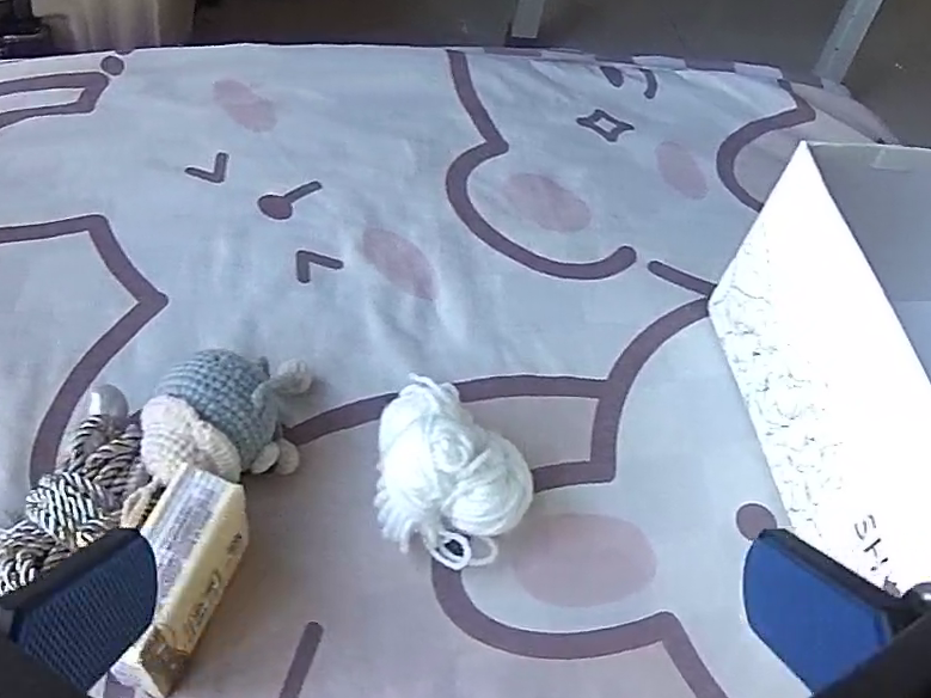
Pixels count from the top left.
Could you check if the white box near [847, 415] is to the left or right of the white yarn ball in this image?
right
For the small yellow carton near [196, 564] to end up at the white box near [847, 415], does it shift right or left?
right
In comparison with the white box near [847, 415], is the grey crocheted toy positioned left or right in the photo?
left
